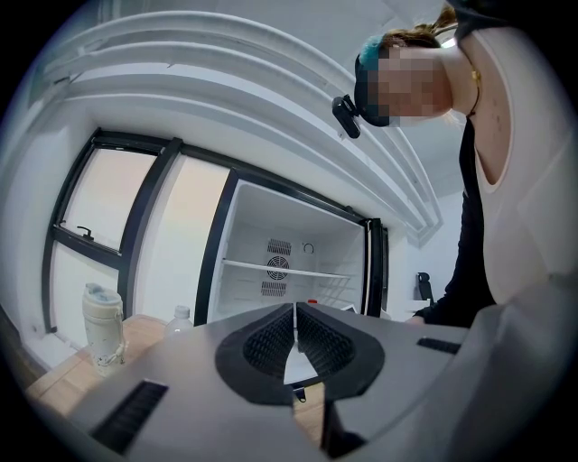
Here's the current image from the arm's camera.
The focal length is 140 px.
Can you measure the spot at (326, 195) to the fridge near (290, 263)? 100.5 centimeters.
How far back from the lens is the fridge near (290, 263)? 48.3 centimeters.
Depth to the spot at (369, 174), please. 118.8 centimeters.
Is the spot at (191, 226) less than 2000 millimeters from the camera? Yes.
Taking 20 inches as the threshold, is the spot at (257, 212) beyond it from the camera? No.
